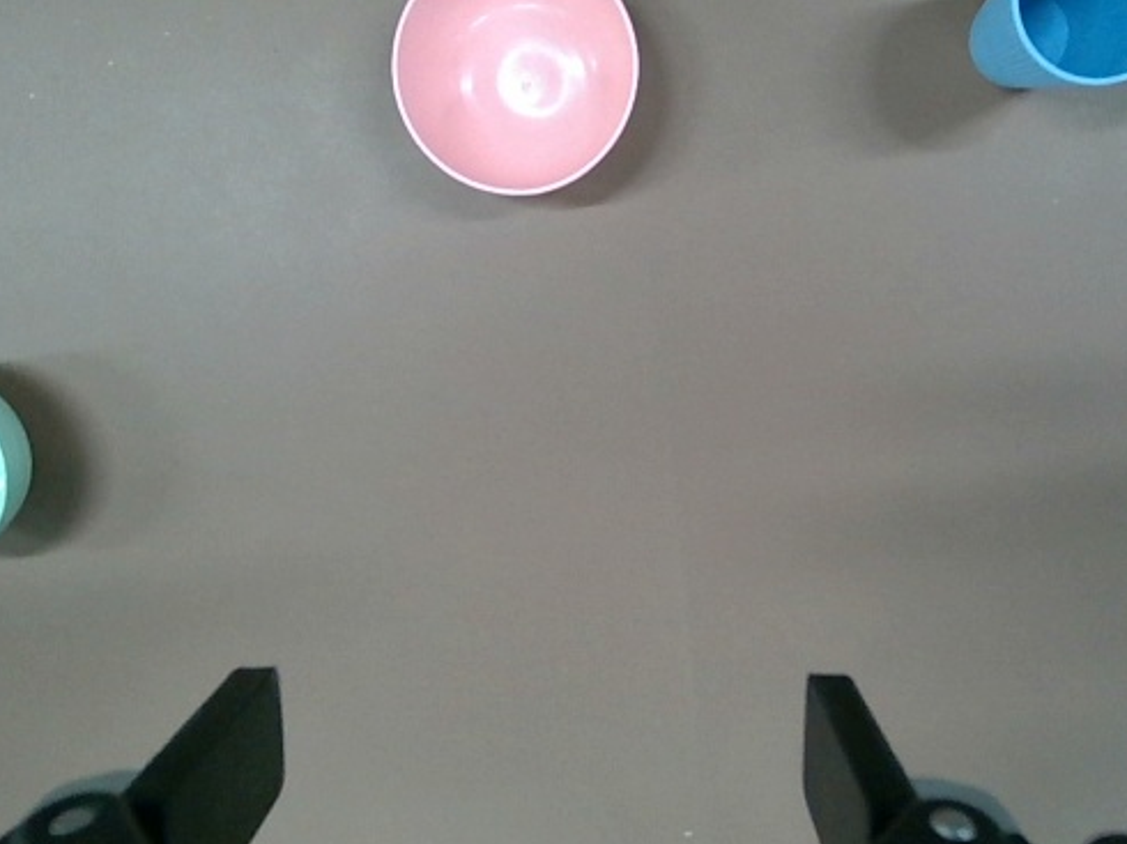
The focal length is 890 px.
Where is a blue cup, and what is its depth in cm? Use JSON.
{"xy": [1093, 8], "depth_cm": 47.2}
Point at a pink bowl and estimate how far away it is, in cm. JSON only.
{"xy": [516, 65], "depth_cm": 52.3}
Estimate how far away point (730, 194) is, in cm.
53.4
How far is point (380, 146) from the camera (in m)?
0.548
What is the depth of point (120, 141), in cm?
56.2
